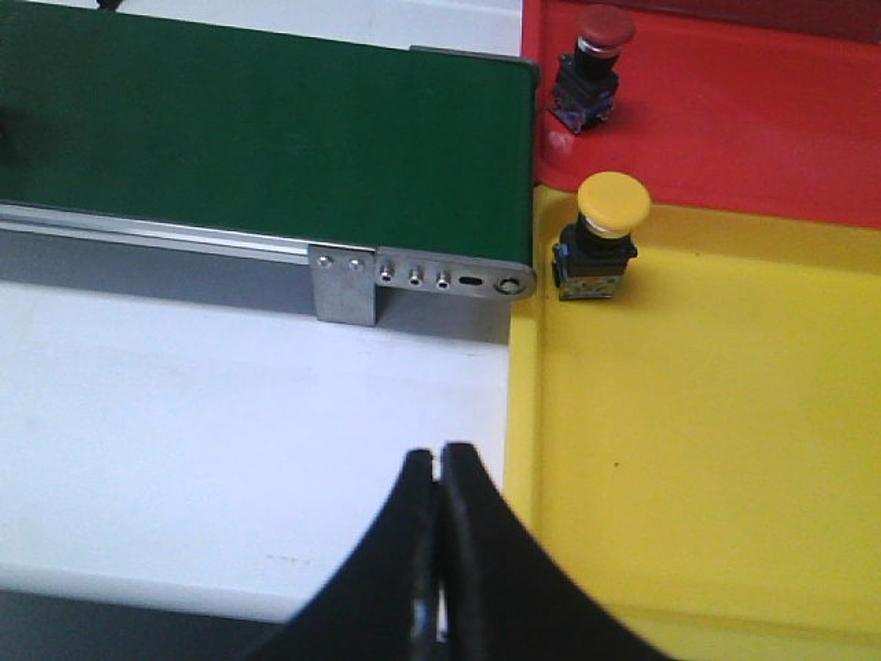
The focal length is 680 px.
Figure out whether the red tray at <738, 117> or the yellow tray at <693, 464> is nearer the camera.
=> yellow tray
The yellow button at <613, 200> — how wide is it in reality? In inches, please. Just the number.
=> 1.4
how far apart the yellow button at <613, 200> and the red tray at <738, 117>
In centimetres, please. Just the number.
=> 21.8
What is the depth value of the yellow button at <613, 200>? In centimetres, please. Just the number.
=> 34.8
